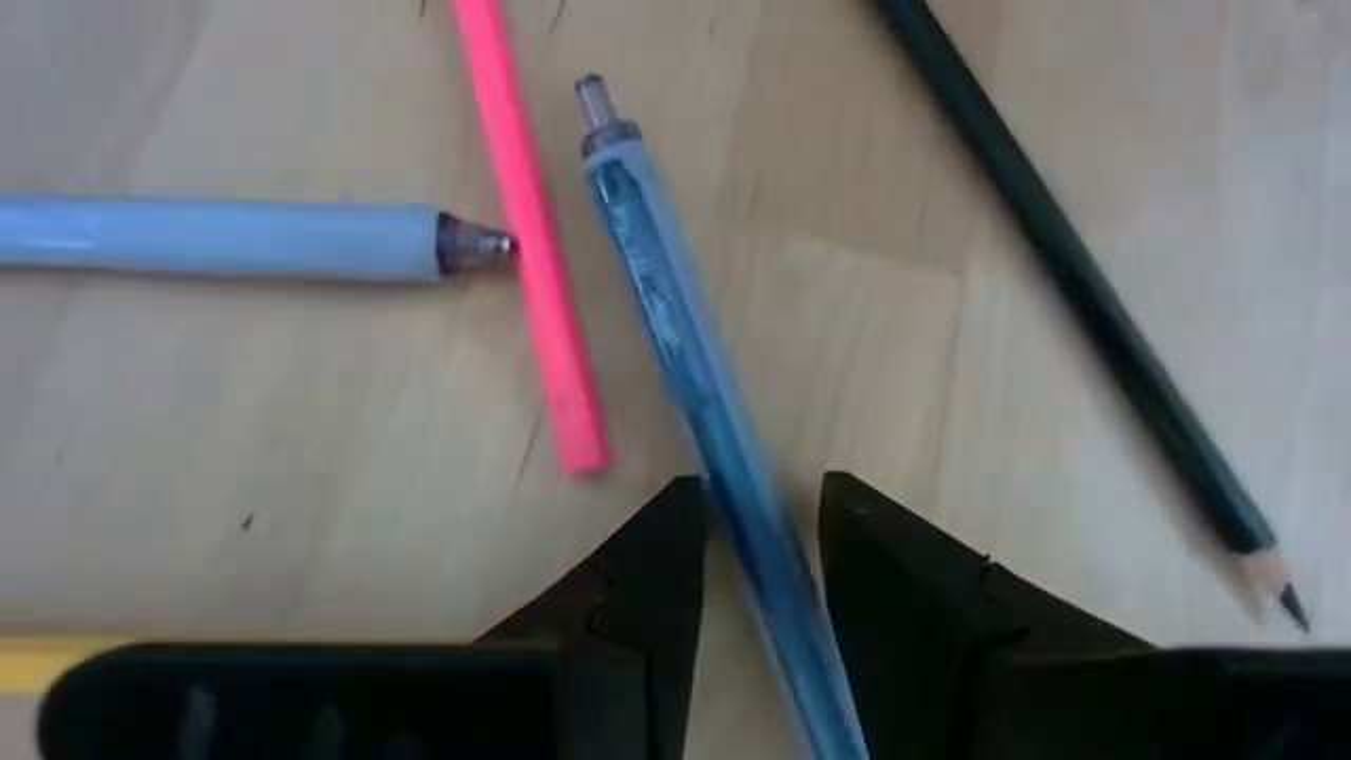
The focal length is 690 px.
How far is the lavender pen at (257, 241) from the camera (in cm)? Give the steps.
True span ≈ 1.0 cm
Edge pixels: (257, 277), (259, 201)
Apparent span = √((259 − 257)² + (277 − 201)²) = 76 px
Distance from the camera = focal length × true span ÷ apparent span = 690 × 1.0 ÷ 76 = 9.1 cm
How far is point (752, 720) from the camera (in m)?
0.094
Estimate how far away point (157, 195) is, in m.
0.099
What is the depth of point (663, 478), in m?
0.098
